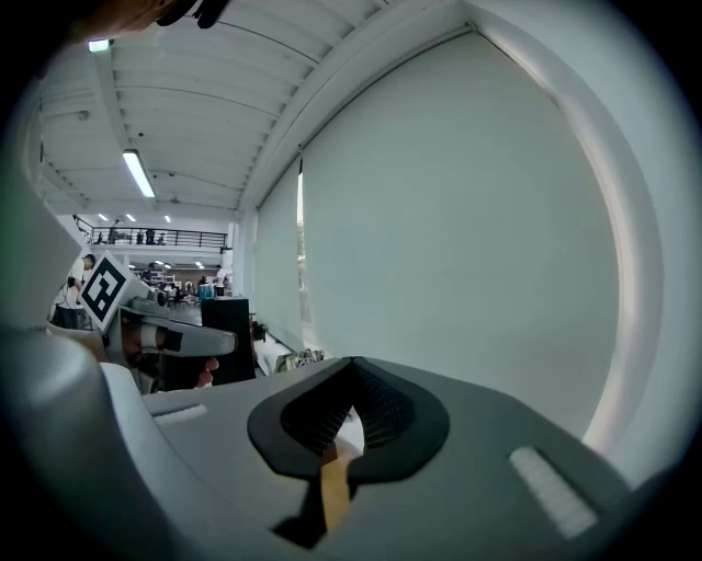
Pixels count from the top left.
Guess how far the spot at x=388, y=179 is from the lens. Use metres. Answer in JSON.
=> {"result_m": 0.73}
how far between the spot at x=340, y=237 and the spot at x=309, y=267
Use metres. Answer in JSON.
=> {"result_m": 0.41}
Which one is deeper in the image, the spot at x=408, y=350 or the spot at x=249, y=256? Answer in JSON.
=> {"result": "spot at x=249, y=256"}
Where along the depth axis is the spot at x=340, y=237, counting from the camera in metres? Answer in JSON.
=> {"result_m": 0.99}
